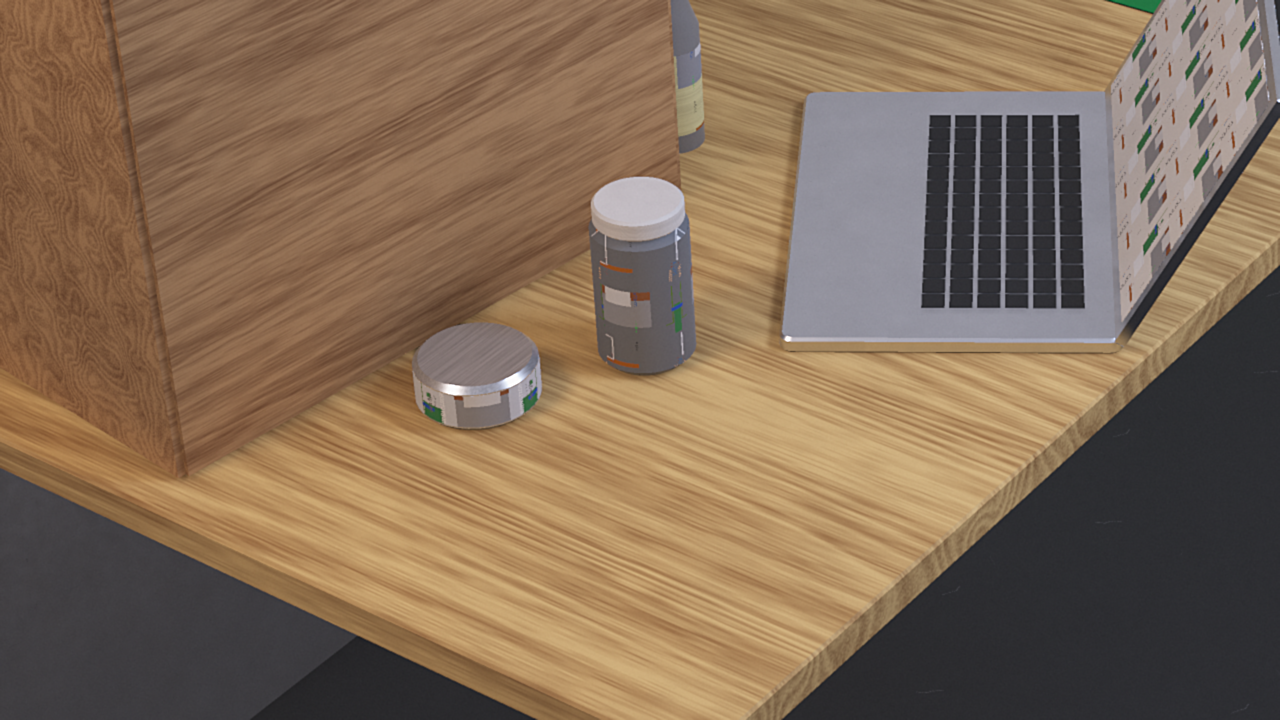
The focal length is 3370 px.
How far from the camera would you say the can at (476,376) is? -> 2.23m
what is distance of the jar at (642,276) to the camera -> 2.23m
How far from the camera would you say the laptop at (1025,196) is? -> 2.42m
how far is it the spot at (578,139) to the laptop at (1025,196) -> 0.33m
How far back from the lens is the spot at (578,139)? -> 2.36m
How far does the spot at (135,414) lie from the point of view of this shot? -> 2.21m
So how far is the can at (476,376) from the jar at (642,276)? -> 0.13m
